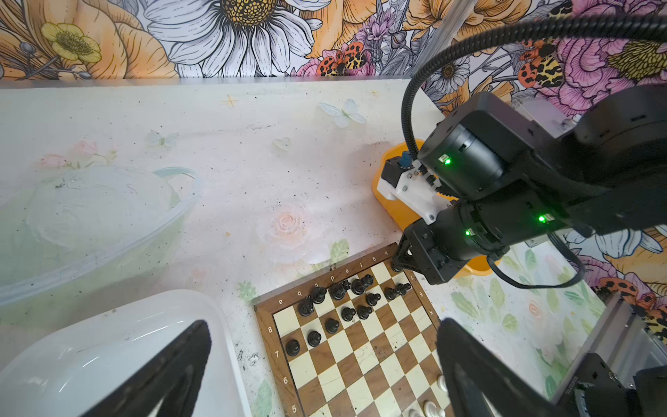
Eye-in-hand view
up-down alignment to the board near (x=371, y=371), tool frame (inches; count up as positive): -8.4
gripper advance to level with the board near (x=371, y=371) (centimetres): 10.6
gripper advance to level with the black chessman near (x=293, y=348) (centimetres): 10.9
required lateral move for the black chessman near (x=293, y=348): left
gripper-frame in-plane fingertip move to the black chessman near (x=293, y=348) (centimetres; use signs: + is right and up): [-3.5, -17.5]
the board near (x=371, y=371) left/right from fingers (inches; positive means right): 2.3
